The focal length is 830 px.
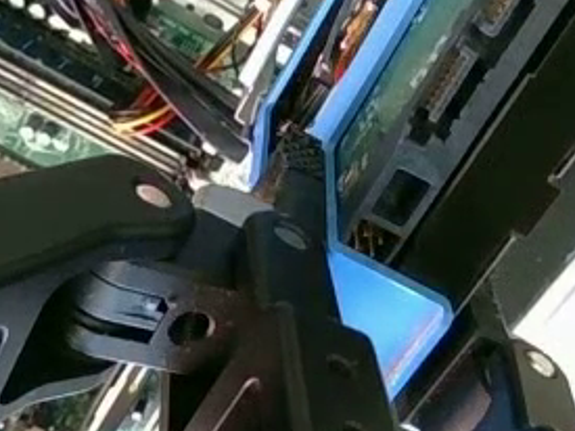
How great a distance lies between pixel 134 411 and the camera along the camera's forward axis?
0.451 meters

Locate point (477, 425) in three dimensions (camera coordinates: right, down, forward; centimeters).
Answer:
(2.7, 3.0, 11.7)

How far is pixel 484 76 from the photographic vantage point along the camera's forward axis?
132mm

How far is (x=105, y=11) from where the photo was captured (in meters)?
0.309

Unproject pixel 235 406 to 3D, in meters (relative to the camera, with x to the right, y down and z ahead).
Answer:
(-0.006, 0.022, 0.092)

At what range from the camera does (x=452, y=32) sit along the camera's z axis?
0.132 m

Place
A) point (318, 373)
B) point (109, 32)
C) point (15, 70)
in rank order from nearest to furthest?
point (318, 373) < point (109, 32) < point (15, 70)

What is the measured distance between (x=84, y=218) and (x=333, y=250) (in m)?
0.041

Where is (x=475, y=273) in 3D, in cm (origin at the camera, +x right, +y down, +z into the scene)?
(3.1, 0.9, 13.5)

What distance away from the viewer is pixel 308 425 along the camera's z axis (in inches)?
3.07

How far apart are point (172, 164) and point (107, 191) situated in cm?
28.2

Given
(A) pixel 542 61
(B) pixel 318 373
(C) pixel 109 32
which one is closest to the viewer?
(B) pixel 318 373

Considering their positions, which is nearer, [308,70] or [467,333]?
[467,333]

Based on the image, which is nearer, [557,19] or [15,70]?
[557,19]

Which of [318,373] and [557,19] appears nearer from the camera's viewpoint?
[318,373]

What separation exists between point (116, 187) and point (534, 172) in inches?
2.60

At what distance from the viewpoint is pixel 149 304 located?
104 mm

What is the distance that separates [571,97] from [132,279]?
73 mm

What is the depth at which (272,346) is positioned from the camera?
9.0 centimetres

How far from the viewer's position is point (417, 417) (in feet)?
0.425

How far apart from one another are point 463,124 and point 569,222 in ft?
0.344

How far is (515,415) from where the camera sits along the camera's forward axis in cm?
10.8
